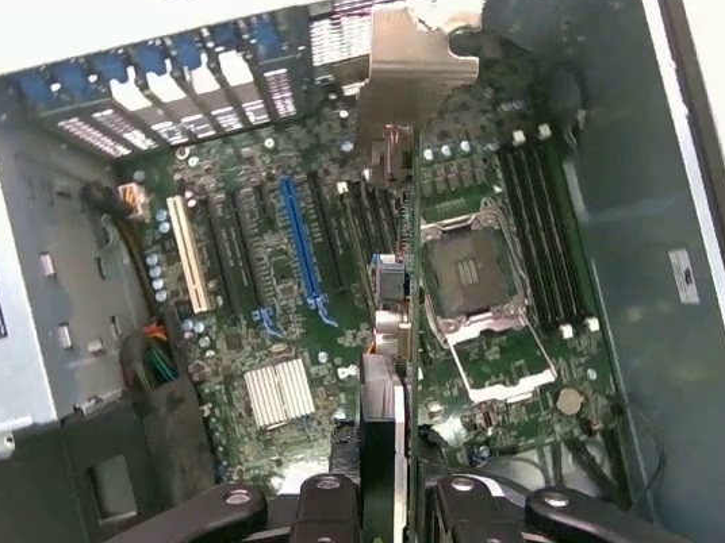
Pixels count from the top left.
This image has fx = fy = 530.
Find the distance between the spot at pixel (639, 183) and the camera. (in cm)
32 centimetres
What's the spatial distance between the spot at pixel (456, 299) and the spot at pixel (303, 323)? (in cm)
12 centimetres
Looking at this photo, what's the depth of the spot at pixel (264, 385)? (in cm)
39 centimetres
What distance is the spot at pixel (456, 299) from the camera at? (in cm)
40 centimetres
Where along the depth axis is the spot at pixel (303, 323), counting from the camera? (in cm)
40 centimetres
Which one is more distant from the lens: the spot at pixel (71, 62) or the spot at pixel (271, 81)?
The spot at pixel (271, 81)
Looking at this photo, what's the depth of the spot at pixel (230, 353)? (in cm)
39 centimetres
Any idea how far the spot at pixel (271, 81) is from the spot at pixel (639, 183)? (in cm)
23 centimetres
